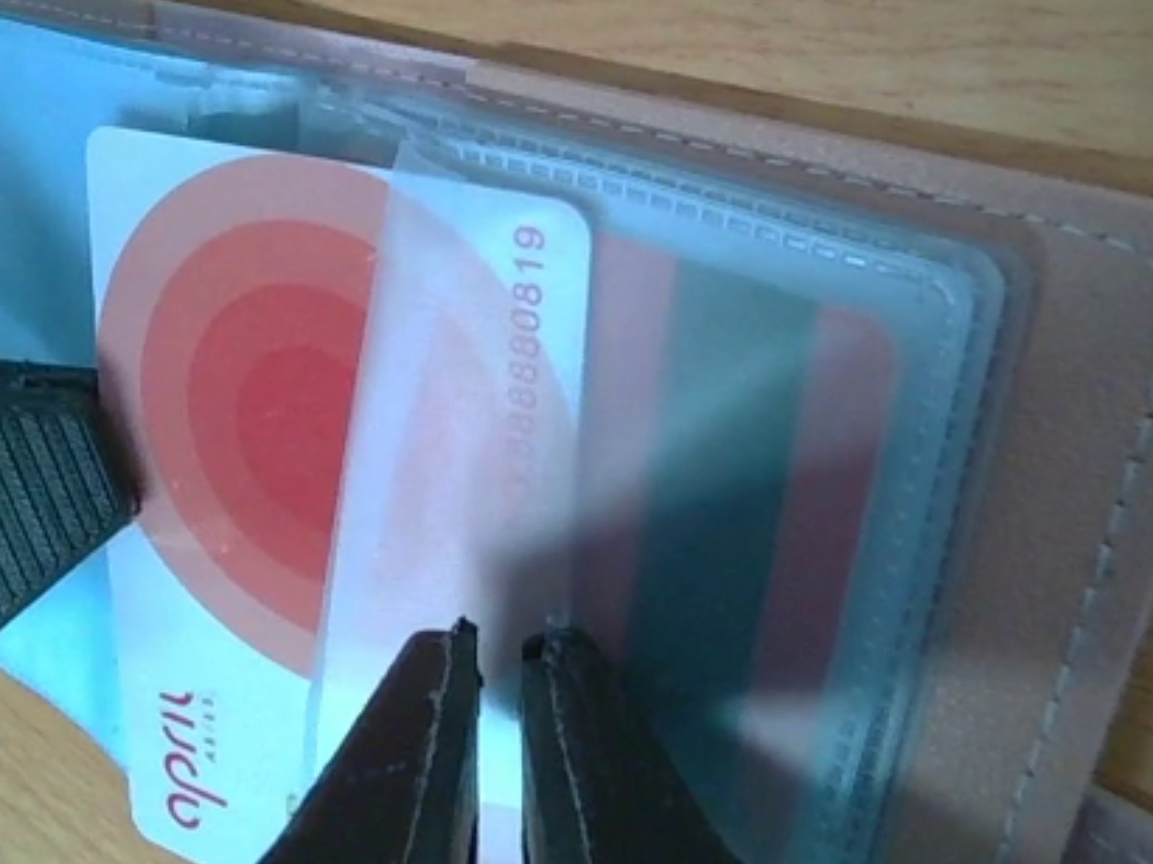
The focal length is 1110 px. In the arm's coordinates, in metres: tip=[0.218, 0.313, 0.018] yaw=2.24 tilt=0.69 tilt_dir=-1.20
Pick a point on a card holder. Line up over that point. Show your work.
Card holder: at (1084, 307)
Where the gripper would land: (516, 677)
Error right in the picture ≈ 0.040 m
Error up in the picture ≈ 0.039 m
Picture right, in the arm's axes = (cos(yaw), sin(yaw)) = (cos(2.24), sin(2.24)) = (-0.620, 0.784)
Picture up, in the arm's axes = (-sin(yaw), cos(yaw)) = (-0.784, -0.620)
Move = error right * picture right + error up * picture up = 0.040 * (-0.620, 0.784) + 0.039 * (-0.784, -0.620) = (-0.055, 0.007) m
Target = tip + move = (0.218, 0.313) + (-0.055, 0.007) = (0.163, 0.320) m
Distance to move = sqrt((-0.055)^2 + 0.007^2) = 0.055 m
Lined up already (within 0.02 m)? 0.055 >= 0.02, so no
